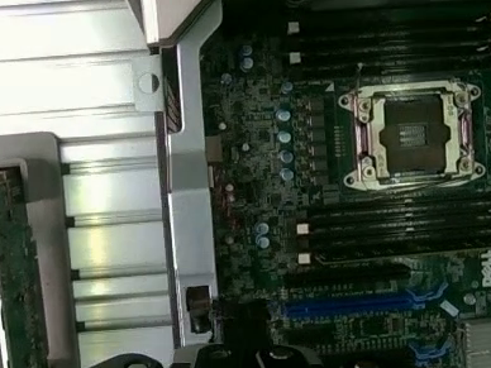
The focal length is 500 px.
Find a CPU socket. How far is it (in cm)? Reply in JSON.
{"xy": [410, 125], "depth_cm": 35.1}
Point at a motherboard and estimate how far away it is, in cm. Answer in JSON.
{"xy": [408, 161], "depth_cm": 35.1}
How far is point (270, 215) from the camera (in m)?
0.354
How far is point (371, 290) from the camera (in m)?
0.356
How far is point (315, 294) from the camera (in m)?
0.355
